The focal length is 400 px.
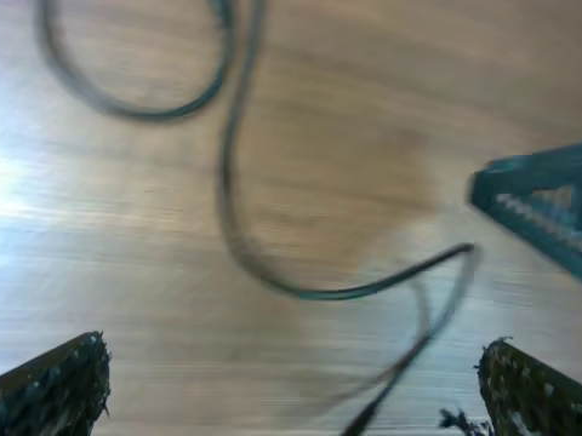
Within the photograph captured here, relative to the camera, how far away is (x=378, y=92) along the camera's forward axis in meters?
0.332

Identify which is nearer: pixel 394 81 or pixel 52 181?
pixel 52 181

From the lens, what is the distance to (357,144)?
1.054 ft

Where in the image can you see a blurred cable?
(229, 181)

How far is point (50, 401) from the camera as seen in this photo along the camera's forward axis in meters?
0.076

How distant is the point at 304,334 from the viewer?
293mm

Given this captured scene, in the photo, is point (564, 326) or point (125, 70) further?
point (564, 326)

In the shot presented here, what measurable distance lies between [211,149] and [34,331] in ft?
0.533

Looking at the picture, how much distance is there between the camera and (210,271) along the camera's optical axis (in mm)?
278

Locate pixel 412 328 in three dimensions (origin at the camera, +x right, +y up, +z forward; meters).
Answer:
(0.100, -0.091, 0.320)

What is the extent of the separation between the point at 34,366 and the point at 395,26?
14.28 inches

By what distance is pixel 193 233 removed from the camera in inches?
10.93

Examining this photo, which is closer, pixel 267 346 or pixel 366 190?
pixel 267 346

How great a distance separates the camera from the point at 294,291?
0.965 ft

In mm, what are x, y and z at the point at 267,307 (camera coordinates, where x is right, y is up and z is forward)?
(-17, -65, 287)

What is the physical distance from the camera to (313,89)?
1.033ft

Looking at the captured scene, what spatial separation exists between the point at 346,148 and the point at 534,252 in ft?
0.691

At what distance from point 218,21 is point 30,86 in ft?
0.449
